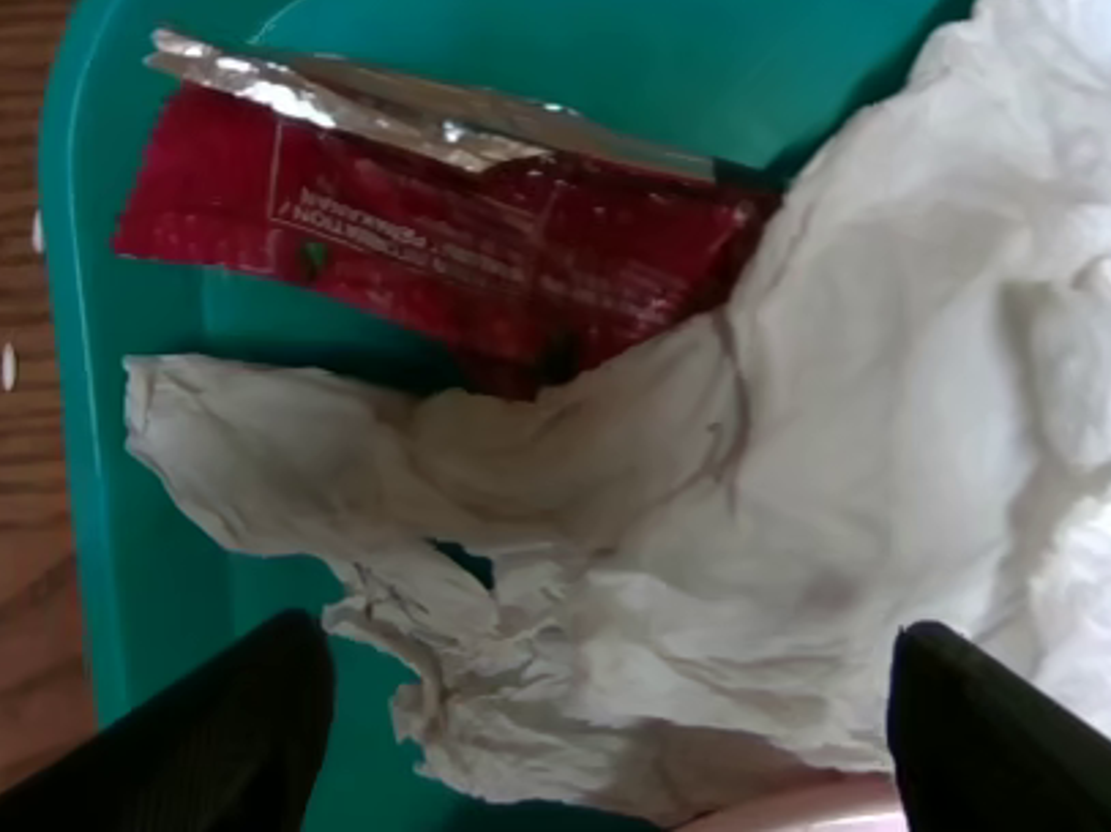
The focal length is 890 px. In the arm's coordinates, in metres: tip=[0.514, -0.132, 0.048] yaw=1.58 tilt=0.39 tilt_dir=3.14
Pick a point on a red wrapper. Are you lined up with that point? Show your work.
Red wrapper: at (421, 219)
Where the gripper would land: (605, 604)
Gap right in the picture: about -0.023 m
Gap up in the picture: about 0.048 m
Picture right, in the arm's axes = (cos(yaw), sin(yaw)) = (cos(1.58), sin(1.58)) = (-0.009, 1.000)
Picture up, in the arm's axes = (-sin(yaw), cos(yaw)) = (-1.000, -0.009)
Move = gap right * picture right + gap up * picture up = -0.023 * (-0.009, 1.000) + 0.048 * (-1.000, -0.009) = (-0.048, -0.023) m
Goal = tip + move = (0.514, -0.132) + (-0.048, -0.023) = (0.466, -0.155) m
Length of the move = sqrt((-0.048)^2 + (-0.023)^2) = 0.053 m
Lined up (within 0.02 m)? 0.053 >= 0.02, so no
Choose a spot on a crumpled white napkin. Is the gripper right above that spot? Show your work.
Crumpled white napkin: at (967, 424)
Where the gripper would land: (605, 604)
Gap right in the picture: about 0.045 m
Gap up in the picture: about 0.024 m
Picture right, in the arm's axes = (cos(yaw), sin(yaw)) = (cos(1.58), sin(1.58)) = (-0.009, 1.000)
Picture up, in the arm's axes = (-sin(yaw), cos(yaw)) = (-1.000, -0.009)
Move = gap right * picture right + gap up * picture up = 0.045 * (-0.009, 1.000) + 0.024 * (-1.000, -0.009) = (-0.024, 0.045) m
Goal = tip + move = (0.514, -0.132) + (-0.024, 0.045) = (0.490, -0.087) m
Length of the move = sqrt((-0.024)^2 + 0.045^2) = 0.051 m
Lined up (within 0.02 m)? 0.051 >= 0.02, so no
